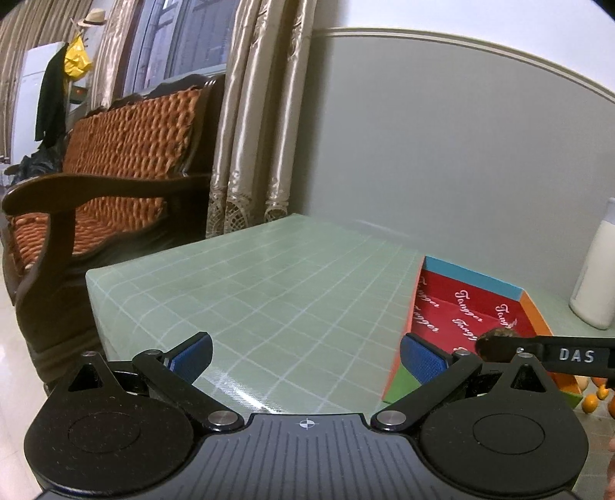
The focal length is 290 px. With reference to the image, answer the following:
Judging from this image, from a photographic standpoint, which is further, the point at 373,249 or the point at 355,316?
the point at 373,249

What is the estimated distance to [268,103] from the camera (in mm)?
647

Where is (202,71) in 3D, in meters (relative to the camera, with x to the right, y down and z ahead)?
(-0.445, -0.821, 0.954)

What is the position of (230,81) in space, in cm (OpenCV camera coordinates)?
(-19.8, -47.0, 60.6)

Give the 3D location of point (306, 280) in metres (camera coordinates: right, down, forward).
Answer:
(-0.003, 0.019, 0.383)

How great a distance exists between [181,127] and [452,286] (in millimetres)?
820

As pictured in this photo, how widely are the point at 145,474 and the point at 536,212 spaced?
2.421 feet

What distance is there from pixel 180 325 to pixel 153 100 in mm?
1012

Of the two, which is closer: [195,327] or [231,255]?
[195,327]

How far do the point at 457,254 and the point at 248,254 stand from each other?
485 millimetres

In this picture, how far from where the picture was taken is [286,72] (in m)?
0.620

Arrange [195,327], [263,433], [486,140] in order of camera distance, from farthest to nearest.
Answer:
[486,140] > [195,327] > [263,433]

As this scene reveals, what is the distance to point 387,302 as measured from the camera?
0.360m

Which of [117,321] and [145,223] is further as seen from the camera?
[145,223]

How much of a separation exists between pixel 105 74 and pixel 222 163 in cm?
149.7

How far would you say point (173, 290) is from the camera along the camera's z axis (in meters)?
0.295

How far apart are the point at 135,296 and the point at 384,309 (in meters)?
0.289

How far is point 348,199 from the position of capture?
0.727m

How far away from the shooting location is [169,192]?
0.656 meters

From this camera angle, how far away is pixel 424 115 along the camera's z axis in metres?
0.575

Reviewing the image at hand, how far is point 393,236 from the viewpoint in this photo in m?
0.690

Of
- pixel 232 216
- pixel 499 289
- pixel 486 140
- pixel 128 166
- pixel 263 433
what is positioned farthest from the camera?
pixel 128 166

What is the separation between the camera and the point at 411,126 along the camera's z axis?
1.966 feet
